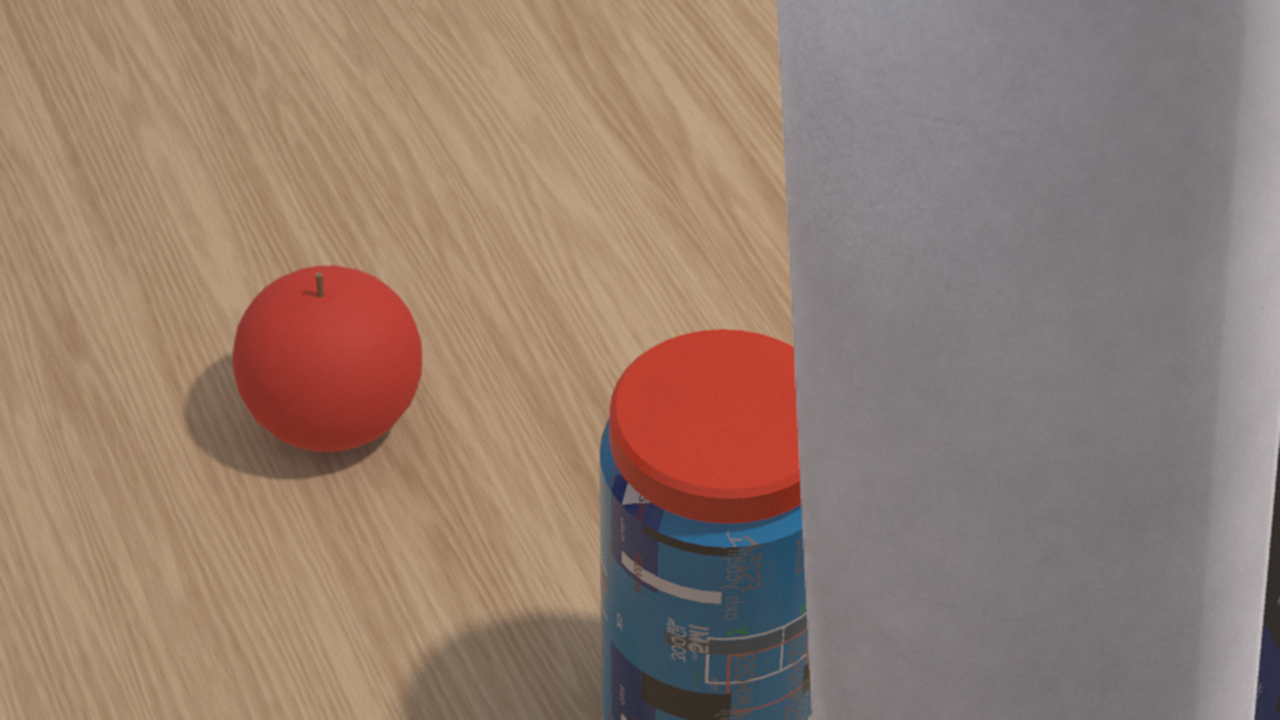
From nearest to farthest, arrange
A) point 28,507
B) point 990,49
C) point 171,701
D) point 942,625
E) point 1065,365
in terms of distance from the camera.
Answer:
point 990,49 → point 1065,365 → point 942,625 → point 171,701 → point 28,507

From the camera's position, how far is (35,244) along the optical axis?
1064 millimetres

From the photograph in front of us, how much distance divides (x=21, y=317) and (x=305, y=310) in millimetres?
149

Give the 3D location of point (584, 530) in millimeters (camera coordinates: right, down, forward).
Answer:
(-20, 61, 960)

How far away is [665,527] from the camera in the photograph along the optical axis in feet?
2.573

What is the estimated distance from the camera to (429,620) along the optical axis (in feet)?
3.053

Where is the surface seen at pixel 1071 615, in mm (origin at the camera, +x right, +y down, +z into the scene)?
(58, 35, 360)

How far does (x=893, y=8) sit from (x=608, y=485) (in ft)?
1.620

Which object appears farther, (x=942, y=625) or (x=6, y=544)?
(x=6, y=544)

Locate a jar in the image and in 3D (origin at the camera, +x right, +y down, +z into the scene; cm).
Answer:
[704, 535], at (1.9, 5.1, 78.1)

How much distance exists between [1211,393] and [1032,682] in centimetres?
5.1

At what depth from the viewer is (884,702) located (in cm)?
38.4

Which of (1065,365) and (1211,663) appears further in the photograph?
(1211,663)

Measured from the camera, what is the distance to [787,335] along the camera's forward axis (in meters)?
1.031

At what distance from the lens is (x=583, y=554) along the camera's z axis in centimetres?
95.2

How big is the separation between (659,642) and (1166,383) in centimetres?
49.3

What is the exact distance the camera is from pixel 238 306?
1.040 m

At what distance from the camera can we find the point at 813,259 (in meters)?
0.349
